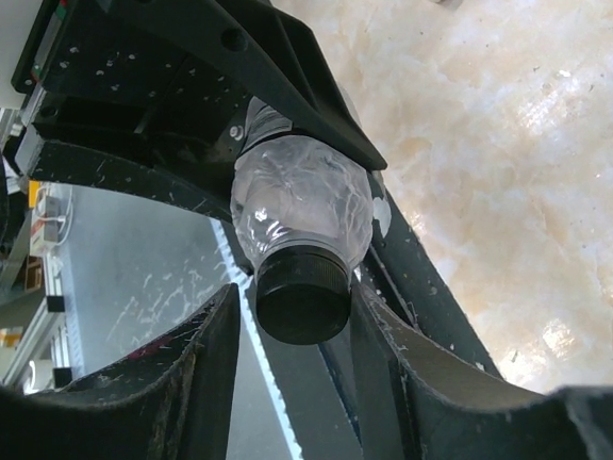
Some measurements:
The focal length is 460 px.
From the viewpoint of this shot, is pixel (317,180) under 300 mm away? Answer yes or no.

yes

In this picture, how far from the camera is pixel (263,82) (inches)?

roughly 6.6 in

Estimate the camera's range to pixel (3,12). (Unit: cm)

roughly 14.3 cm

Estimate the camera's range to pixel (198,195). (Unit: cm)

roughly 19.5 cm

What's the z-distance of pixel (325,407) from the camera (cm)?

roughly 30.9 cm

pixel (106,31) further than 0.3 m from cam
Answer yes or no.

no

